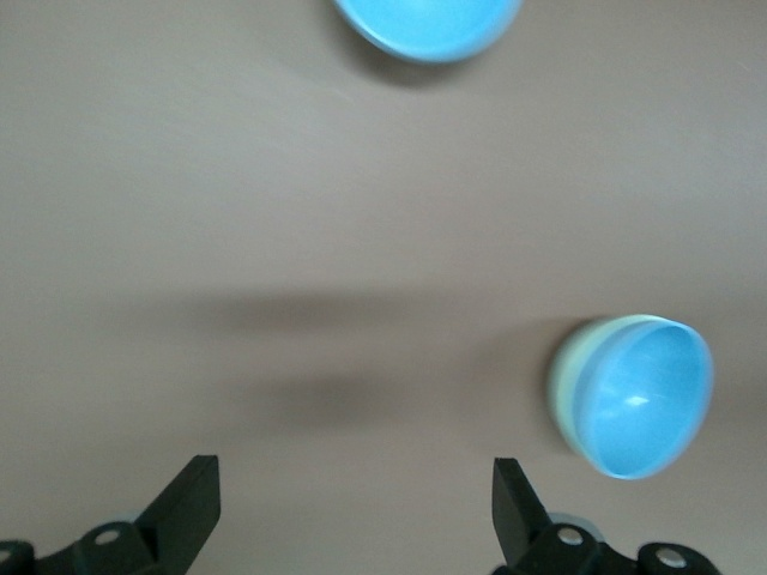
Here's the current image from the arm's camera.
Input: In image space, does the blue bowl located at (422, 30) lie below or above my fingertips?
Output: above
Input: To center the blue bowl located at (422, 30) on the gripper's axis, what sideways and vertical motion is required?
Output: right: 3.6 centimetres, up: 23.7 centimetres
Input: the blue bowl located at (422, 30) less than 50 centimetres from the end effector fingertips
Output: yep
